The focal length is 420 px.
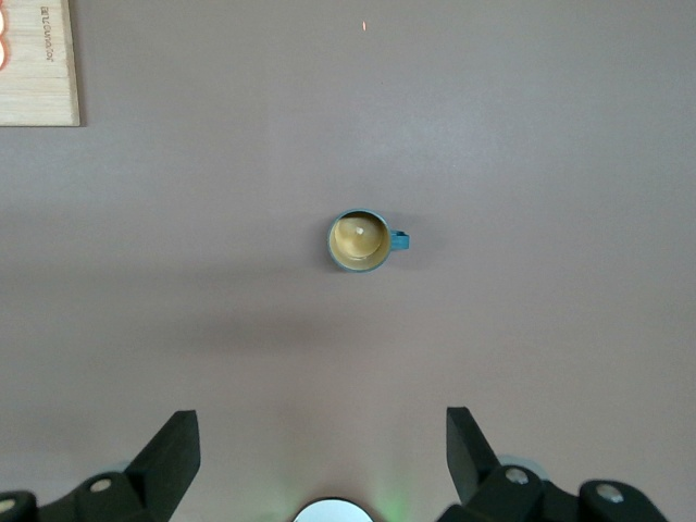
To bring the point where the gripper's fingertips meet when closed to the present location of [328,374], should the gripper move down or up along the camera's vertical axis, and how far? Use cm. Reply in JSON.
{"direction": "down", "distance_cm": 11.8}

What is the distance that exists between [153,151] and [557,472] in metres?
0.81

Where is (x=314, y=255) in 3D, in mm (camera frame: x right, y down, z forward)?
(-54, -12, 638)

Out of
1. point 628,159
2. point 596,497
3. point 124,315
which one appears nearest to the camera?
point 596,497

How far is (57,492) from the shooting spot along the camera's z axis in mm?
719

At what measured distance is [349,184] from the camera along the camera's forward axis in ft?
2.03

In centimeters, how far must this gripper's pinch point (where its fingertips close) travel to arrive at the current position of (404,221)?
48.5

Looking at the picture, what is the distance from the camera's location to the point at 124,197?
0.63m

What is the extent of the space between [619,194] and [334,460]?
1.977 ft

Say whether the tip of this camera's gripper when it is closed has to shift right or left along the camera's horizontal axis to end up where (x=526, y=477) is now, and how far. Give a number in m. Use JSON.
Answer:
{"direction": "right", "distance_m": 0.054}

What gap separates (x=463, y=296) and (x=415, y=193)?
172 millimetres

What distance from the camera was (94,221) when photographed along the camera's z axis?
64.1 cm

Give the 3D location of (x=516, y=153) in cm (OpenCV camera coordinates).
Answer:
(23.7, -15.6, 60.2)

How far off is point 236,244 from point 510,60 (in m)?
0.47

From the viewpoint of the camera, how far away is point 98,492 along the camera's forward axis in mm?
101

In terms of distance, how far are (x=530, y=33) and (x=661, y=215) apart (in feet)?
1.06

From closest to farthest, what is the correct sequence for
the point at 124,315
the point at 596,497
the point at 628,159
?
the point at 596,497 < the point at 628,159 < the point at 124,315

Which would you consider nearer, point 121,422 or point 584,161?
point 584,161

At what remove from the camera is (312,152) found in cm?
61.3

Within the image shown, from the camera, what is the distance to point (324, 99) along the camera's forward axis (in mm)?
601

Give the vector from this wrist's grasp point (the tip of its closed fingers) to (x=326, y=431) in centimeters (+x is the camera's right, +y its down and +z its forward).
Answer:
(-2.8, 21.5, 52.0)

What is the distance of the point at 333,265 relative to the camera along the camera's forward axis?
2.098ft

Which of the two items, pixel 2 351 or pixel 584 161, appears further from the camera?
pixel 2 351

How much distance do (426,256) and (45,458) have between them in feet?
2.38

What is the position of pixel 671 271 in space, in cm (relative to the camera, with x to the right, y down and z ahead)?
(47.7, 1.3, 62.0)

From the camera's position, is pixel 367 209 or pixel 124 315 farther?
pixel 124 315

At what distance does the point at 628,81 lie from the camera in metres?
0.58
